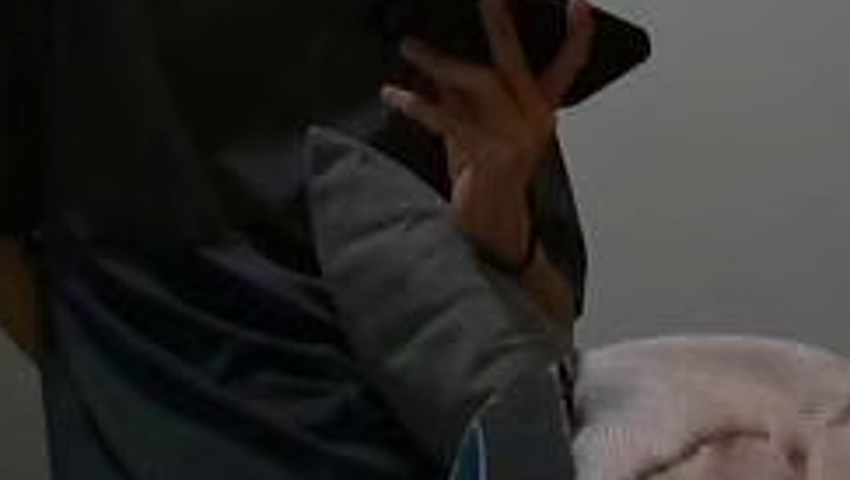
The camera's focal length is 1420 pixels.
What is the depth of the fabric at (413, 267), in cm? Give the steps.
Real size ≈ 9.3 cm
Edge pixels: (348, 330), (455, 229)
Size in pixels = √((455 − 348)² + (330 − 229)²) = 147 px
Depth = focal length × real size ÷ size in pixels = 1420 × 9.3 ÷ 147 = 89.8 cm
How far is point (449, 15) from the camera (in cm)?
81.6
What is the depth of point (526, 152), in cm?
83.6
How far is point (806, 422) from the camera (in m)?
0.089
